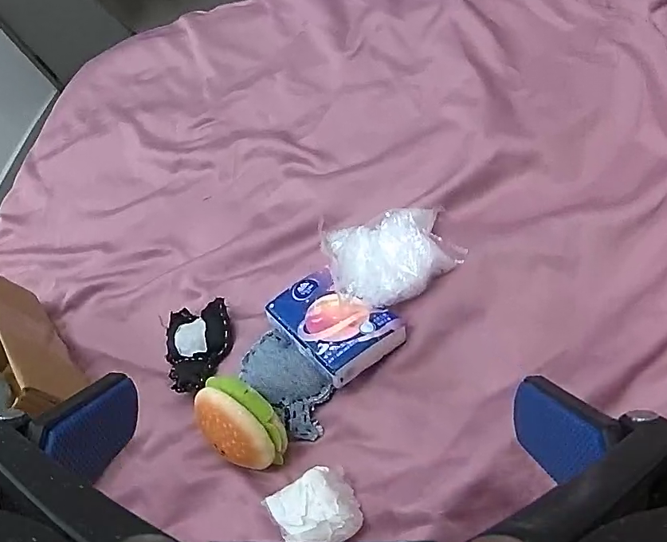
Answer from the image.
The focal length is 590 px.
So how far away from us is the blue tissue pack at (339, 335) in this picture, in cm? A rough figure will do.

Approximately 33 cm

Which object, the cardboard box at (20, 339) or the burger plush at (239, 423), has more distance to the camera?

The cardboard box

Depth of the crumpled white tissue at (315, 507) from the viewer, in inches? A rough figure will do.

Approximately 11 in

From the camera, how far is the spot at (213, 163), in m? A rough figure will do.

Approximately 0.51 m

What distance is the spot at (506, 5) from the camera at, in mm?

Approximately 444 mm

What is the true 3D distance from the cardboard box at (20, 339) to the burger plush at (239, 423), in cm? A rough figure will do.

Approximately 19 cm

